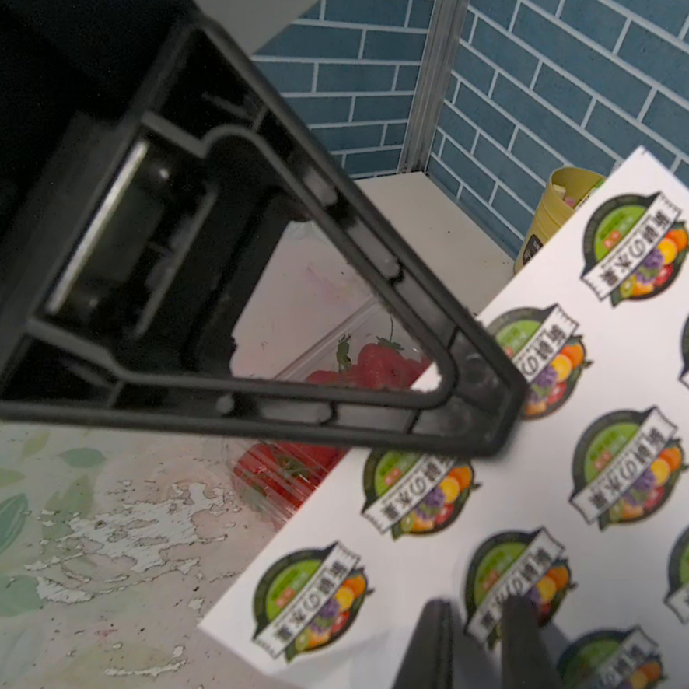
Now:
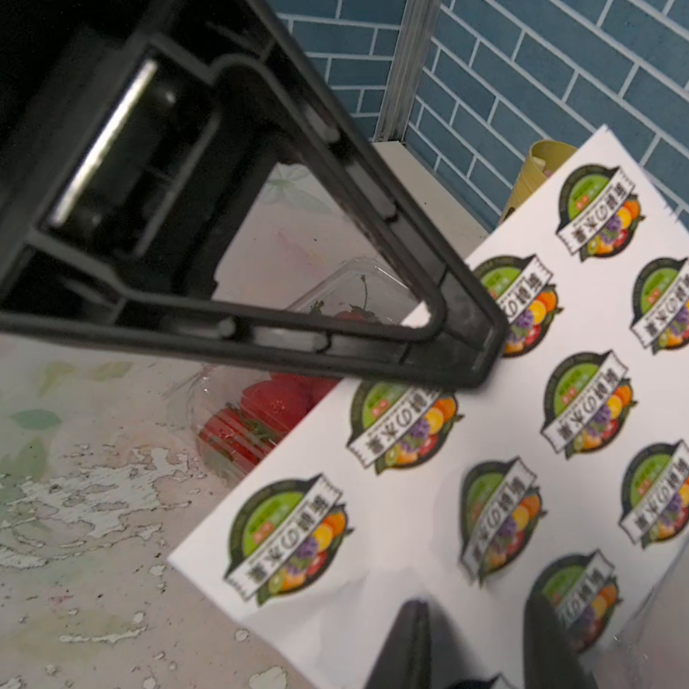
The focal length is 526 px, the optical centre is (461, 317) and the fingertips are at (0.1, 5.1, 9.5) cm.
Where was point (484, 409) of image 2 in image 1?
[504, 477]
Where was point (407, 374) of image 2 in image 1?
[417, 444]
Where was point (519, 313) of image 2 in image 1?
[540, 370]
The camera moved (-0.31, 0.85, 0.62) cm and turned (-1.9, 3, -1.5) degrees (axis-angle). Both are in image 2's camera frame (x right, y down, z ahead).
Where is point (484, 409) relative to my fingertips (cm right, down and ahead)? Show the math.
Match in image 1: (504, 477)
Lens distortion: small, but non-square pixels can throw off triangulation
Depth by eye ≈ 10.9 cm
Right of the camera = (x - centre x) · depth / focal length = (484 - 461) · 10.9 / 526 = 0.5 cm
Down from the camera = (y - centre y) · depth / focal length = (409 - 317) · 10.9 / 526 = 1.9 cm
Offset = (right, down, depth) - fingertips = (0.5, 1.9, 10.9) - (0.1, 5.1, 9.5) = (0.4, -3.2, 1.4) cm
Is that point where the fingertips would close? no
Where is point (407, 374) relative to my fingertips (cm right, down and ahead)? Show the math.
Match in image 1: (417, 444)
Lens distortion: small, but non-square pixels can throw off triangulation
Depth by eye ≈ 9.9 cm
Right of the camera = (x - centre x) · depth / focal length = (407 - 461) · 9.9 / 526 = -1.0 cm
Down from the camera = (y - centre y) · depth / focal length = (374 - 317) · 9.9 / 526 = 1.1 cm
Offset = (right, down, depth) - fingertips = (-1.0, 1.1, 9.9) - (0.1, 5.1, 9.5) = (-1.1, -4.0, 0.4) cm
Is that point where the fingertips would close? no
